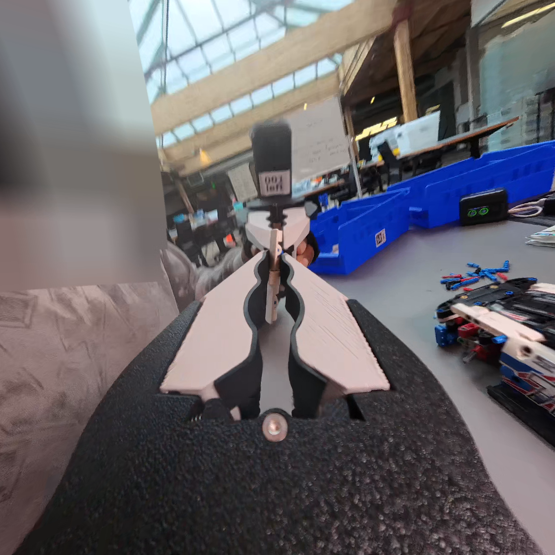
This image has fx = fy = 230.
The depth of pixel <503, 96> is 4.12 metres.
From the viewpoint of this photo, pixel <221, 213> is 4.71 metres away.
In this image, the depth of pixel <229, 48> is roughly 4.72 metres.
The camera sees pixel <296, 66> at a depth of 4.49 metres.
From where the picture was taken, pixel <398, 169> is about 3.11 metres away.
